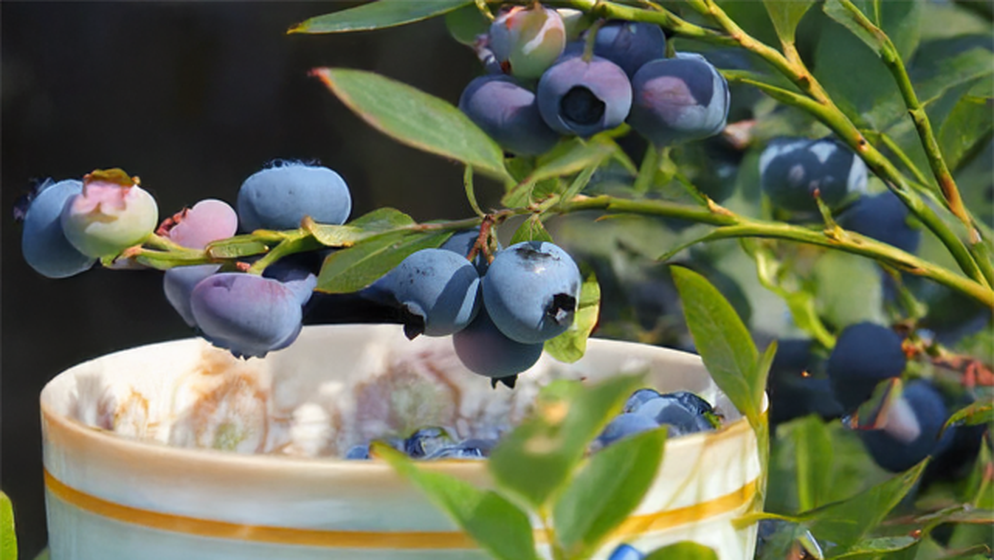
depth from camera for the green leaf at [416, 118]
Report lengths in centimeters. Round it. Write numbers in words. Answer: Twenty-four centimetres.
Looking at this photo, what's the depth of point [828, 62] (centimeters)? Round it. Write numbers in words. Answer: Thirty-six centimetres.
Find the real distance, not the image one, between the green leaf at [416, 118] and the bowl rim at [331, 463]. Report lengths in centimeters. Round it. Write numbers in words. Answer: Five centimetres.
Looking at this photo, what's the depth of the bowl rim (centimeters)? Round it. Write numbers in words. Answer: Twenty-four centimetres.
